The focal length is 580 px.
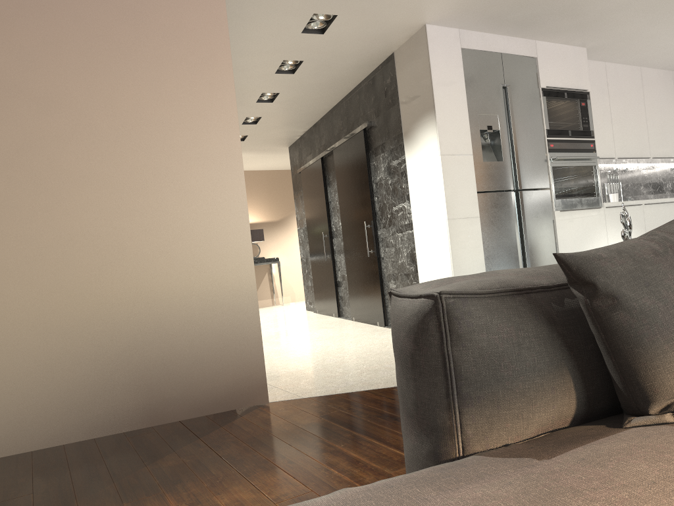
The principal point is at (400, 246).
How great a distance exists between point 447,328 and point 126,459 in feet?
6.65

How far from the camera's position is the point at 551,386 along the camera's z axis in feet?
3.54

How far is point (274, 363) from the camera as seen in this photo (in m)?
4.45

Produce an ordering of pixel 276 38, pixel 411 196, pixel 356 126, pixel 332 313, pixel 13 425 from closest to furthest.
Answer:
pixel 13 425
pixel 276 38
pixel 411 196
pixel 356 126
pixel 332 313

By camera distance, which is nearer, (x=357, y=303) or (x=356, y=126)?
(x=356, y=126)

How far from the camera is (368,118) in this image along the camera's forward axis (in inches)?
228

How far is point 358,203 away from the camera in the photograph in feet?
20.3

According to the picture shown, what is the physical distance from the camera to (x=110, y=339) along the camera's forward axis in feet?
9.58

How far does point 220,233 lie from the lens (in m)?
3.16

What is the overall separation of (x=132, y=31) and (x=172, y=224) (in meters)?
1.03

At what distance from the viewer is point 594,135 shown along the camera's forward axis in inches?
219

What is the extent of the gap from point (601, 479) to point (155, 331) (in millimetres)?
2706

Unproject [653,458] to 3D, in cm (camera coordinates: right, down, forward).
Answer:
(36, 30, 83)

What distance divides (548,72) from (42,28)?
397 centimetres

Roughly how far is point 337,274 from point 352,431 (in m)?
4.76

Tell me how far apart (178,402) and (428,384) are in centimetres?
234

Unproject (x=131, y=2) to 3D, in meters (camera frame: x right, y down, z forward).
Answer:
(-1.41, -1.28, 3.03)

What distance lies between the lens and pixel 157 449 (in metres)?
2.57

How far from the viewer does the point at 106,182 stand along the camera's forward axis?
295 centimetres

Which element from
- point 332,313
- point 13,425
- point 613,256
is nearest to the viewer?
point 613,256

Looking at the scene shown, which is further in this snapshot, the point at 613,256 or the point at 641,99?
the point at 641,99

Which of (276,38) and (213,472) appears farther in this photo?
(276,38)

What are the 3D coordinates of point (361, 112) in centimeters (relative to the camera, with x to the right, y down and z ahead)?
(-40, -138, 594)
